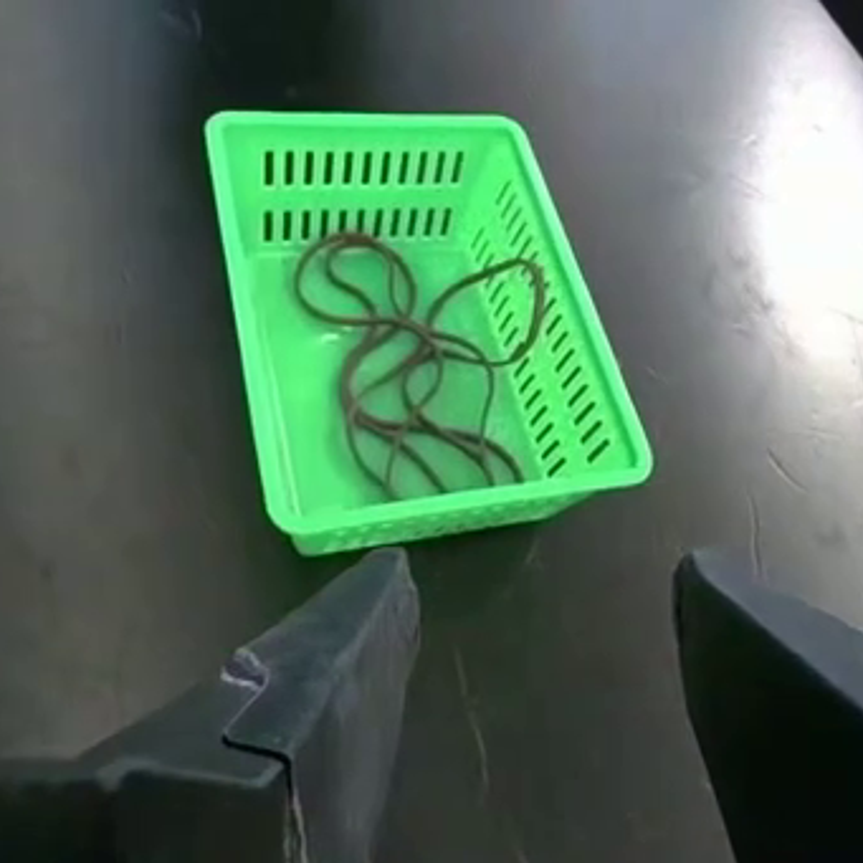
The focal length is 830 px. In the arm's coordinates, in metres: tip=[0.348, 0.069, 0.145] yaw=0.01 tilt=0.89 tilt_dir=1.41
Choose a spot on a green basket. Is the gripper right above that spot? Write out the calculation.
Green basket: at (418, 178)
Going straight down, the gripper lands at: (411, 779)
Gap right in the picture ≈ -0.011 m
Gap up in the picture ≈ 0.209 m
Picture right, in the arm's axes = (cos(yaw), sin(yaw)) = (cos(0.01), sin(0.01)) = (1.000, 0.010)
Picture up, in the arm's axes = (-sin(yaw), cos(yaw)) = (-0.010, 1.000)
Move = gap right × picture right + gap up × picture up = -0.011 × (1.000, 0.010) + 0.209 × (-0.010, 1.000) = (-0.013, 0.209) m
Target = tip + move = (0.348, 0.069) + (-0.013, 0.209) = (0.335, 0.278) m
Length of the move = √((-0.013)² + 0.209²) = 0.209 m
Lined up (within 0.02 m)? 0.209 ≥ 0.02, so no
